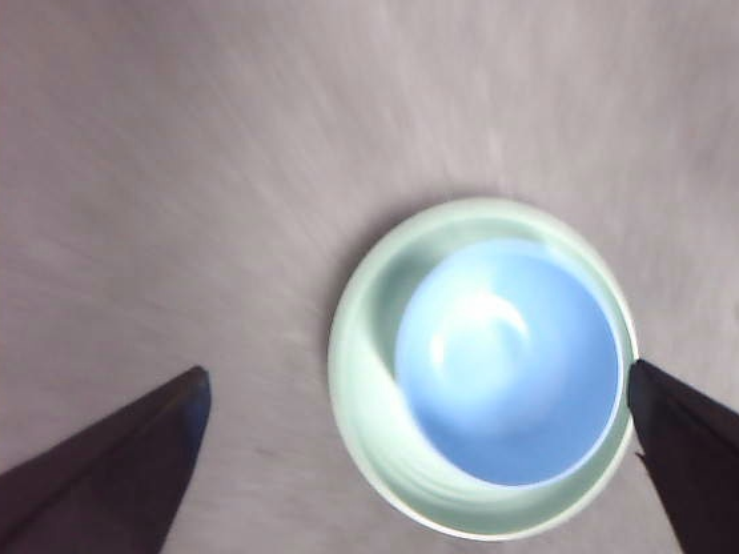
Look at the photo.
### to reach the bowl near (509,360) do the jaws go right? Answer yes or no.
Yes.

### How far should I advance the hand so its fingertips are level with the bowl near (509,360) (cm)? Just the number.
23.9

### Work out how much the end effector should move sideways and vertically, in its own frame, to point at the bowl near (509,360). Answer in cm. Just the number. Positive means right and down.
5.7, 14.6

